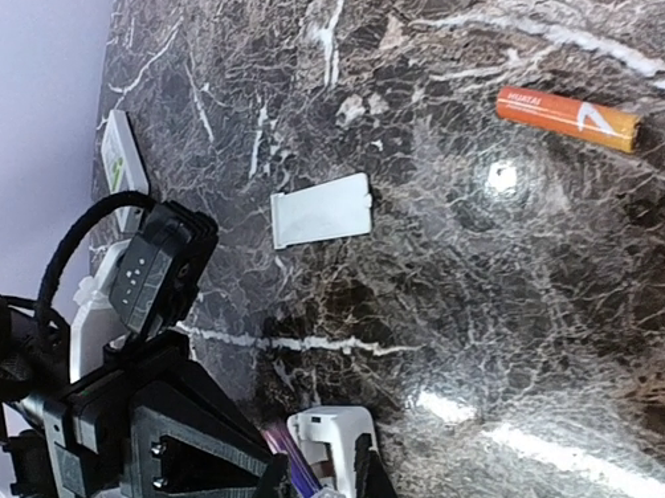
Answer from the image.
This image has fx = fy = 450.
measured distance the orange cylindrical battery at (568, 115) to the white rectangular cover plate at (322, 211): 11.2 cm.
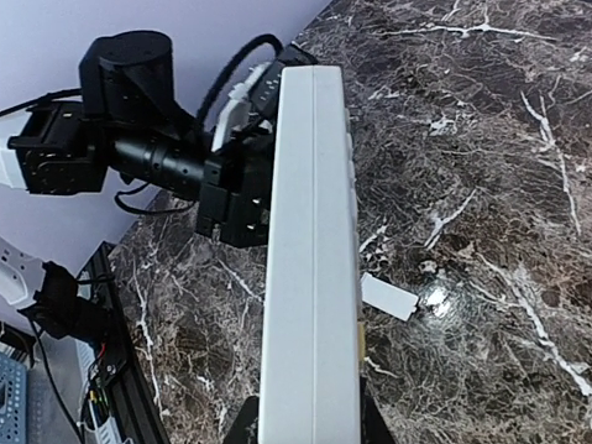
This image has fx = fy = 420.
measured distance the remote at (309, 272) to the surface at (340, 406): 2.9 cm.
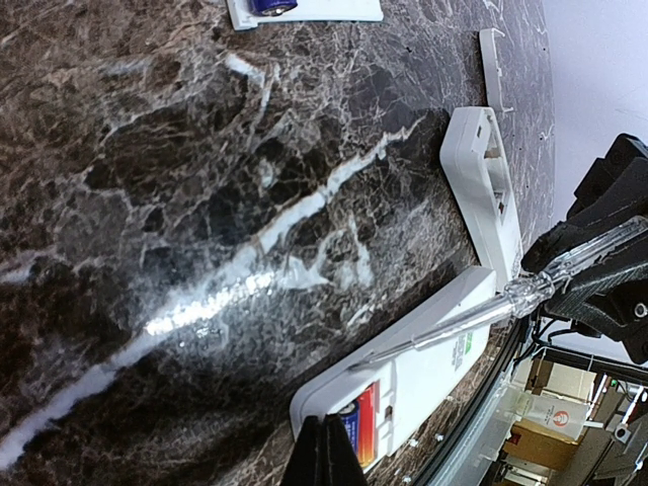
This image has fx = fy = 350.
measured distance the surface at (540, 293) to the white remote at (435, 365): 6.1 cm.
